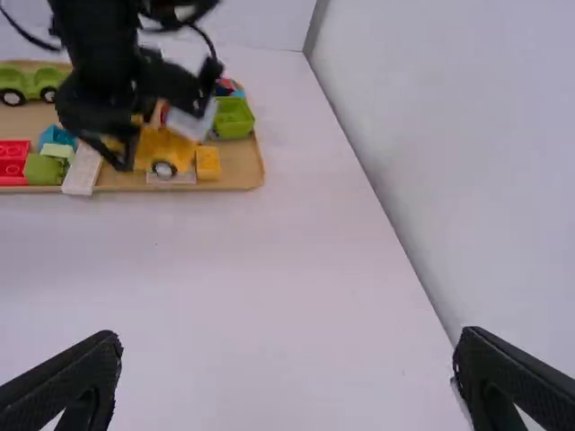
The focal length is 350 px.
Query: depth from camera for the white plank at column 83, row 170
Result: 44.3 centimeters
Query: depth from camera for the brown tray at column 247, row 173
Result: 53.5 centimeters
Query: depth from camera for the plain yellow block at column 207, row 162
Result: 49.7 centimeters
